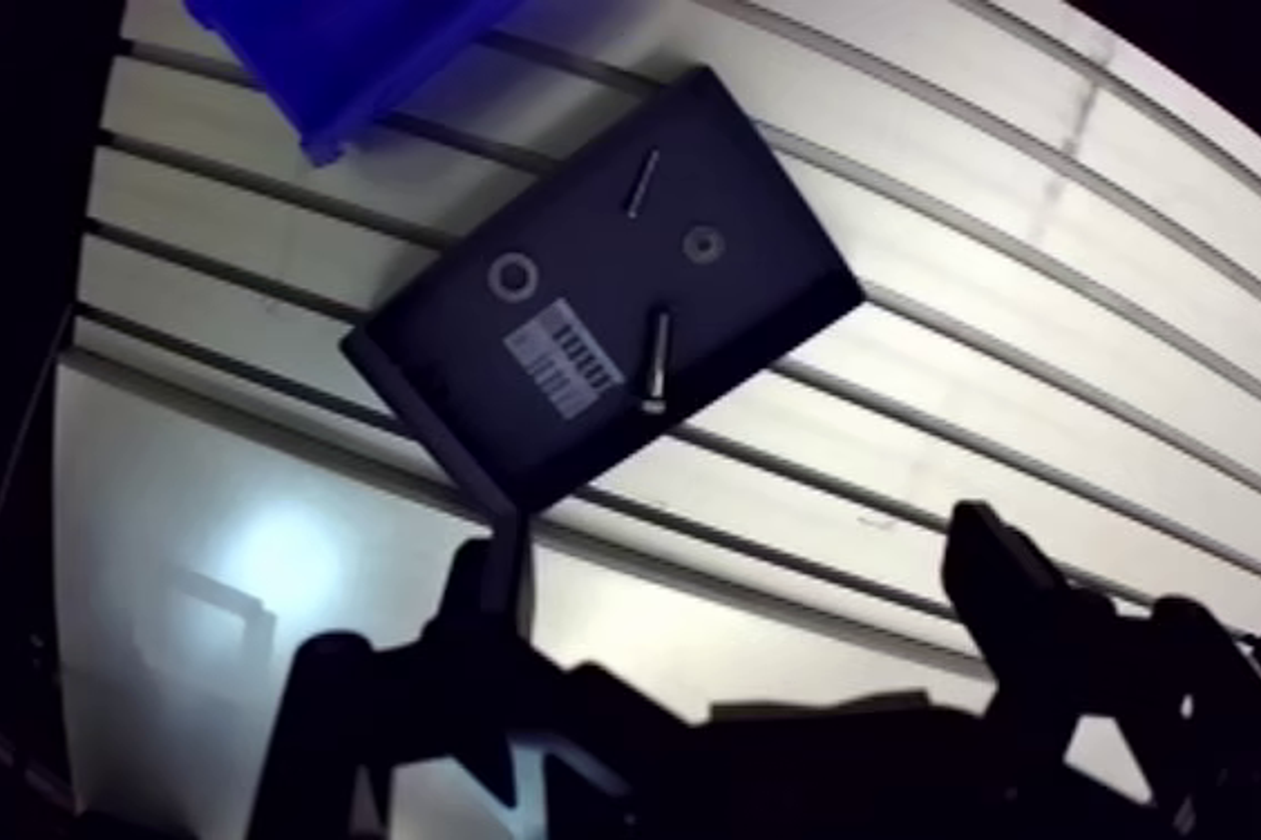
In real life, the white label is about 5.1 cm long.
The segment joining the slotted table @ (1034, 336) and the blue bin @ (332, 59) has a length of 36.8 cm.
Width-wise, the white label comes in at 3.6 cm.
